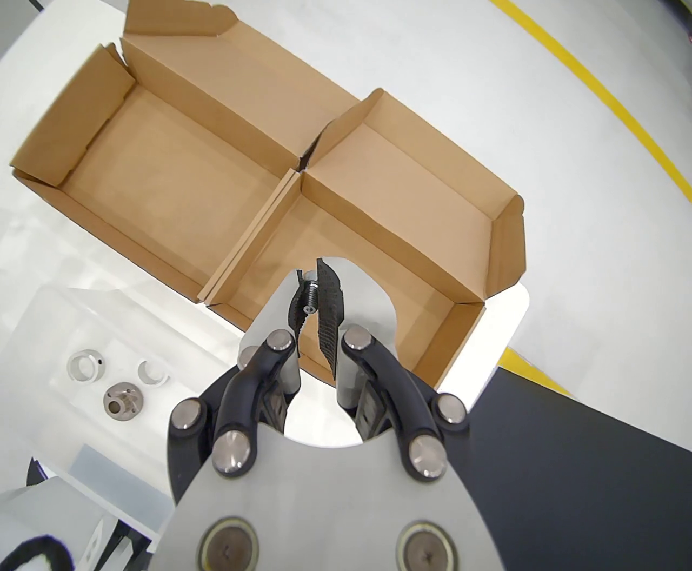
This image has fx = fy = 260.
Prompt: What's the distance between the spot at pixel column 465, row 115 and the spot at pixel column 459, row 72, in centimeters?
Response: 21.0 centimeters

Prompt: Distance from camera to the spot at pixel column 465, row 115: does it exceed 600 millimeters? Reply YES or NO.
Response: YES

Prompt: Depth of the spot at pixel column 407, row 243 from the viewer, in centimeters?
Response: 35.3 centimeters

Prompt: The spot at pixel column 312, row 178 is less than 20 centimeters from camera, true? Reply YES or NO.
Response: NO

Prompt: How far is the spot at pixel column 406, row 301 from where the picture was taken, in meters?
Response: 0.414 meters

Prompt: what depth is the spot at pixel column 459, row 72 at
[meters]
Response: 1.148 meters

